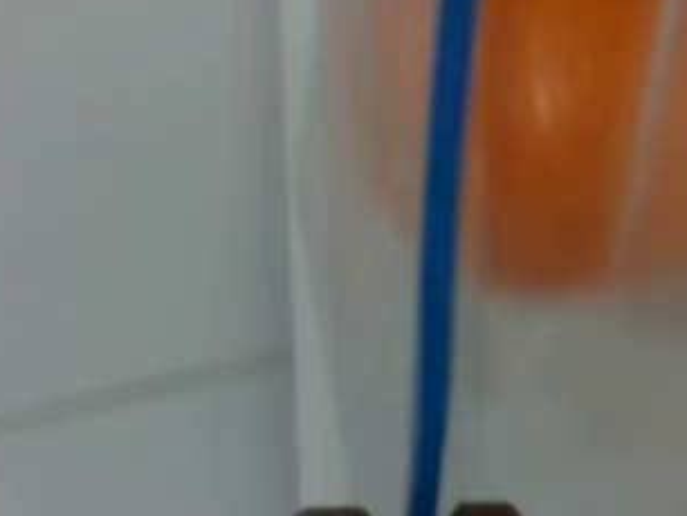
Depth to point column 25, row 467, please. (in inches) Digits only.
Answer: 19.3
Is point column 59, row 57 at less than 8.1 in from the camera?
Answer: no
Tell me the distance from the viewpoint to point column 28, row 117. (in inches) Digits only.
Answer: 16.4
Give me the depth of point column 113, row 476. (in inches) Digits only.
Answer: 19.6
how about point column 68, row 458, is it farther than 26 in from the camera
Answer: no
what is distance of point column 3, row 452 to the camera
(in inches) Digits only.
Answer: 19.1
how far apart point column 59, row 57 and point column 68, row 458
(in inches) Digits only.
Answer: 6.1
